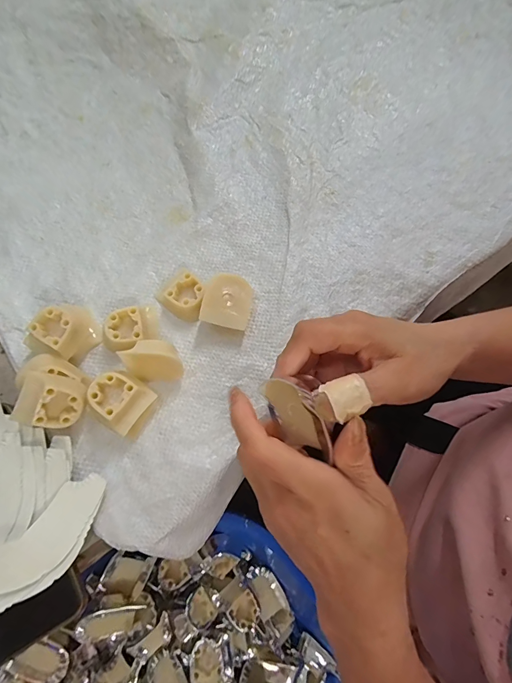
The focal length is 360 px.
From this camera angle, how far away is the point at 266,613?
1.209ft

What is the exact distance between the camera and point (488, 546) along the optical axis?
238 millimetres

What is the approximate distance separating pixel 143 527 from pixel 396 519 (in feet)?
0.581

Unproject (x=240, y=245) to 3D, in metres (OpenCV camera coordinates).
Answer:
(-0.014, -0.089, 0.334)

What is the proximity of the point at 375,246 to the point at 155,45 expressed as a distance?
0.328 m

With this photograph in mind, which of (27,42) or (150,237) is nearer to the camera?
(150,237)

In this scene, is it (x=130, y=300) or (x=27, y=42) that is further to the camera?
(x=27, y=42)

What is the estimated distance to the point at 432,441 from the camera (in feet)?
1.154

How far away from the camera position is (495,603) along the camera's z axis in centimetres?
21.4

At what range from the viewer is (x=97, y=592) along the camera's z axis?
317mm

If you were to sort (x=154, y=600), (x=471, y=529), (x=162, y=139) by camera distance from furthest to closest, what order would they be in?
(x=162, y=139), (x=154, y=600), (x=471, y=529)

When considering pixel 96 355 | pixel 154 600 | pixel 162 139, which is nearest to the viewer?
pixel 96 355

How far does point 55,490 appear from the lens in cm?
25.4

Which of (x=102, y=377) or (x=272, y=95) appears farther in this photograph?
(x=272, y=95)

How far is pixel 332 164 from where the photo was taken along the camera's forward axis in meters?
0.358

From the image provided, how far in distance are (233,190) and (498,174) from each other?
26.2 centimetres

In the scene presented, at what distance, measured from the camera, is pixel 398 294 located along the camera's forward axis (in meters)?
0.318

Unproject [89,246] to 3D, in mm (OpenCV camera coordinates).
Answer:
(-154, -88, 333)

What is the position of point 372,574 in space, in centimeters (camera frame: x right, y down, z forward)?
(6.0, 12.0, 18.3)

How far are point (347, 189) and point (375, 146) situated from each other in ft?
0.198

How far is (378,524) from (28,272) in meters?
0.342

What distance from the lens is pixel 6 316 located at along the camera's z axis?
30.8 cm

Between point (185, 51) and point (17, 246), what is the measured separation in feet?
0.903
